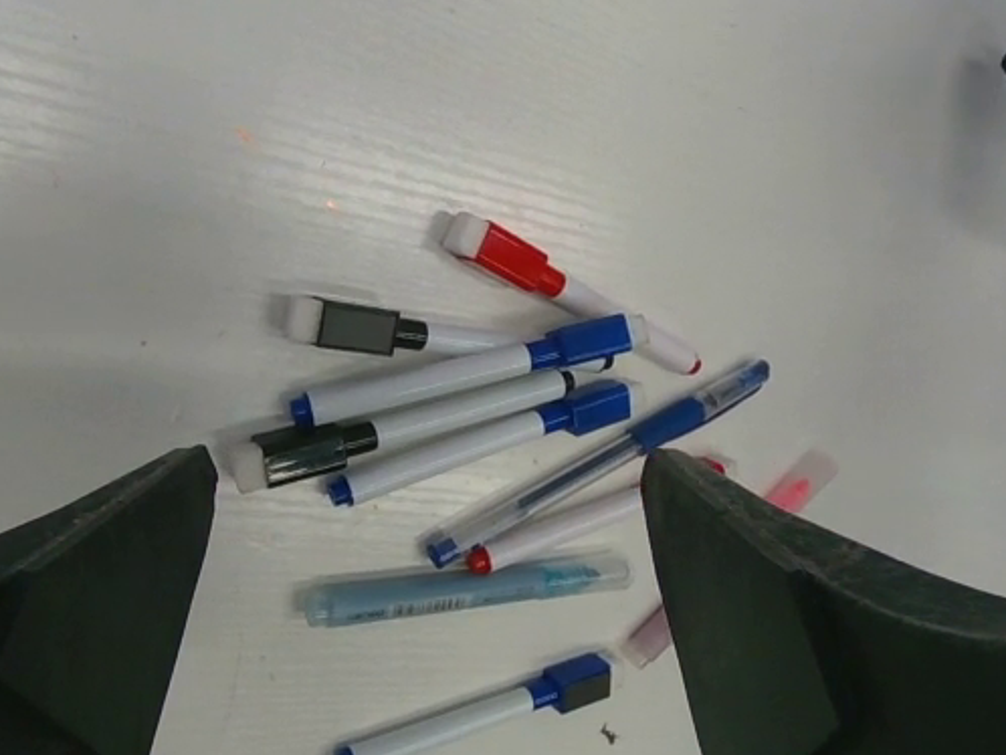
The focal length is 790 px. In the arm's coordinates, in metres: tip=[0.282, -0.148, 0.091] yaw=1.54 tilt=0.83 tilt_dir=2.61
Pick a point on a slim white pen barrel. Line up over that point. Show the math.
Slim white pen barrel: at (382, 749)
Spot straight below the gripper: (305, 393)
Error right in the picture: about 0.022 m
Error up in the picture: about -0.119 m
Picture right, in the arm's axes = (cos(yaw), sin(yaw)) = (cos(1.54), sin(1.54)) = (0.031, 1.000)
Picture up, in the arm's axes = (-sin(yaw), cos(yaw)) = (-1.000, 0.031)
Move = error right * picture right + error up * picture up = 0.022 * (0.031, 1.000) + (-0.119) * (-1.000, 0.031) = (0.120, 0.018) m
Target = tip + move = (0.282, -0.148) + (0.120, 0.018) = (0.402, -0.130) m
Length of the move = sqrt(0.120^2 + 0.018^2) = 0.121 m
Lined up before moving (within 0.02 m)? 0.121 >= 0.02, so no
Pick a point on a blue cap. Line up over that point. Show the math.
Blue cap: at (302, 412)
Spot straight below the gripper: (305, 393)
Error right in the picture: about -0.002 m
Error up in the picture: about -0.005 m
Picture right, in the arm's axes = (cos(yaw), sin(yaw)) = (cos(1.54), sin(1.54)) = (0.031, 1.000)
Picture up, in the arm's axes = (-sin(yaw), cos(yaw)) = (-1.000, 0.031)
Move = error right * picture right + error up * picture up = -0.002 * (0.031, 1.000) + (-0.005) * (-1.000, 0.031) = (0.005, -0.002) m
Target = tip + move = (0.282, -0.148) + (0.005, -0.002) = (0.287, -0.150) m
Length of the move = sqrt(0.005^2 + (-0.002)^2) = 0.005 m
Lined up before moving (within 0.02 m)? 0.005 < 0.02, so yes
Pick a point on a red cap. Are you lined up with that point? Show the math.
Red cap: at (508, 257)
Spot straight below the gripper: (305, 393)
Error right in the picture: about 0.060 m
Error up in the picture: about 0.036 m
Picture right, in the arm's axes = (cos(yaw), sin(yaw)) = (cos(1.54), sin(1.54)) = (0.031, 1.000)
Picture up, in the arm's axes = (-sin(yaw), cos(yaw)) = (-1.000, 0.031)
Move = error right * picture right + error up * picture up = 0.060 * (0.031, 1.000) + 0.036 * (-1.000, 0.031) = (-0.034, 0.061) m
Target = tip + move = (0.282, -0.148) + (-0.034, 0.061) = (0.248, -0.087) m
Length of the move = sqrt((-0.034)^2 + 0.061^2) = 0.070 m
Lined up (within 0.02 m)? 0.070 >= 0.02, so no
